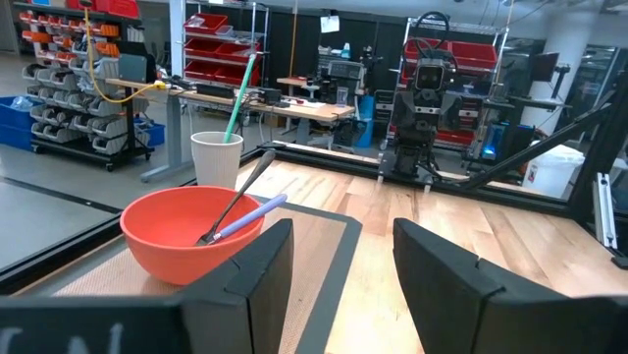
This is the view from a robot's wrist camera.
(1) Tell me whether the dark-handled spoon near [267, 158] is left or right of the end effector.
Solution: Left.
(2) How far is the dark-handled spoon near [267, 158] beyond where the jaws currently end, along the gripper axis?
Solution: Approximately 0.32 m.
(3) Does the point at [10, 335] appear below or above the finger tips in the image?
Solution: Below.
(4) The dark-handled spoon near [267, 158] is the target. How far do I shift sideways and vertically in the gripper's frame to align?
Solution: Left: 0.08 m, down: 0.07 m.
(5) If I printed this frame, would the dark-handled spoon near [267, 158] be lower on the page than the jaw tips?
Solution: No.
